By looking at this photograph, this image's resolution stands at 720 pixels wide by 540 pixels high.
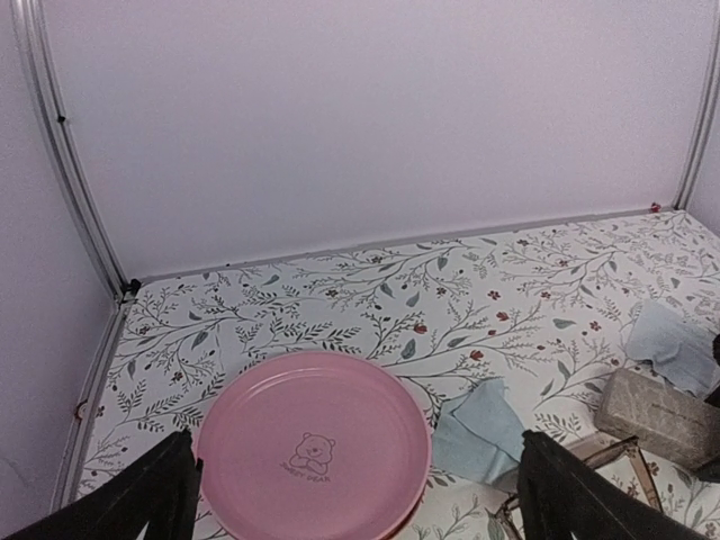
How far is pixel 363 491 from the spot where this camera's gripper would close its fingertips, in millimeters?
224

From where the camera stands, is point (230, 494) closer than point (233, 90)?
Yes

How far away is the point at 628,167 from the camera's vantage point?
2.017 ft

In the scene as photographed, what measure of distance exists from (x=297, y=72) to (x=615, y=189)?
63.6cm

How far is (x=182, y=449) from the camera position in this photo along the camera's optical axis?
0.09 metres

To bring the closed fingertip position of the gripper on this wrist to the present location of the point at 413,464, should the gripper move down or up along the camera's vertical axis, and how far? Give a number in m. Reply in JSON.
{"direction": "down", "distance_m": 0.111}

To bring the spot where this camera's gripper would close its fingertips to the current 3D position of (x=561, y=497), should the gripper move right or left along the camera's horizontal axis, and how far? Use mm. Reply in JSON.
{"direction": "right", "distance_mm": 48}

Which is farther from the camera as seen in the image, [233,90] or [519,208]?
[519,208]

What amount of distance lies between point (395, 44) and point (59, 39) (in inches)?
17.74

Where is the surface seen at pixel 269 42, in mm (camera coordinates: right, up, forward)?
(-108, 275, 412)

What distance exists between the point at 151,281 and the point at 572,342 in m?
0.61

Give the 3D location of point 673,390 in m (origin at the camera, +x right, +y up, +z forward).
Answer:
(0.327, -0.131, 0.288)

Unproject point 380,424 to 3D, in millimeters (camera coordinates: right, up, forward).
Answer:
(21, -143, 322)

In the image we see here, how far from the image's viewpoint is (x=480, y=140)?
54.1cm

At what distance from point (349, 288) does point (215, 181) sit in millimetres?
240

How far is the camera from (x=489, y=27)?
1.438 ft

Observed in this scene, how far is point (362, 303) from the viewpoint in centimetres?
48.3

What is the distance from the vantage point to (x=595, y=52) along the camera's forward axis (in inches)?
18.59

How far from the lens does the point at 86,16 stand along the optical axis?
1.083 feet

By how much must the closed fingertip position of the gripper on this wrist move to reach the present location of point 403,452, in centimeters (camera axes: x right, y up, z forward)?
(3.9, -10.7, 20.2)

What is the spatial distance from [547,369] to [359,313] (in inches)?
9.17

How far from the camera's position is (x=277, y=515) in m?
0.25

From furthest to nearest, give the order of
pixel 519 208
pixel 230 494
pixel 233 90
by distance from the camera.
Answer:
pixel 519 208 → pixel 233 90 → pixel 230 494

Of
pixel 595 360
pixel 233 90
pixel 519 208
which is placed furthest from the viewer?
pixel 519 208

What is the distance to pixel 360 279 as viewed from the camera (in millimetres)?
520

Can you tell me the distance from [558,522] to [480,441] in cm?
26.1

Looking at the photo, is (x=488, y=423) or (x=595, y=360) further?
(x=595, y=360)
